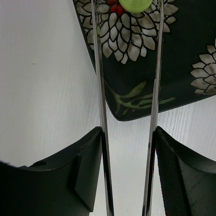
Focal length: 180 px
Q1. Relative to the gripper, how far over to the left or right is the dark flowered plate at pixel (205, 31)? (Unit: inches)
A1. 3.9in right, roughly.

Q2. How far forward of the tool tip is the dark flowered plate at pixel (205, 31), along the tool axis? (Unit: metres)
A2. Estimated 0.137m.

